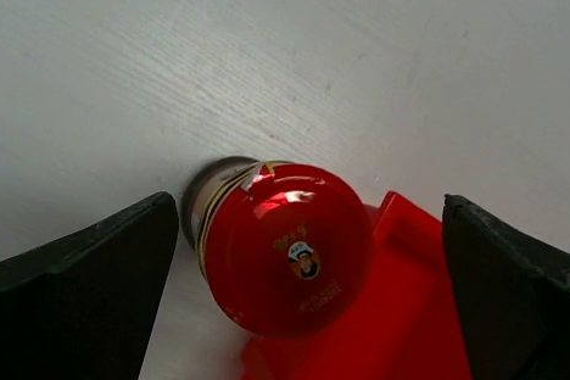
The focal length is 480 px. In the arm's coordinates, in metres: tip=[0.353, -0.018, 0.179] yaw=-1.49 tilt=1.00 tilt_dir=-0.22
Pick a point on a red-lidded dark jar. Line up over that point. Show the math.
Red-lidded dark jar: at (286, 250)
Spot straight below the gripper: (280, 200)
Gap right in the image ≈ 0.004 m
Gap up in the image ≈ -0.018 m
Image right, in the arm's axes = (cos(yaw), sin(yaw)) = (cos(-1.49), sin(-1.49)) = (0.081, -0.997)
Image up, in the arm's axes = (-sin(yaw), cos(yaw)) = (0.997, 0.081)
Move = gap right * image right + gap up * image up = 0.004 * (0.081, -0.997) + (-0.018) * (0.997, 0.081) = (-0.018, -0.005) m
Target = tip + move = (0.353, -0.018) + (-0.018, -0.005) = (0.335, -0.023) m
Distance to move = sqrt((-0.018)^2 + (-0.005)^2) = 0.019 m
Lined up before the move (within 0.02 m)? 0.019 < 0.02, so yes
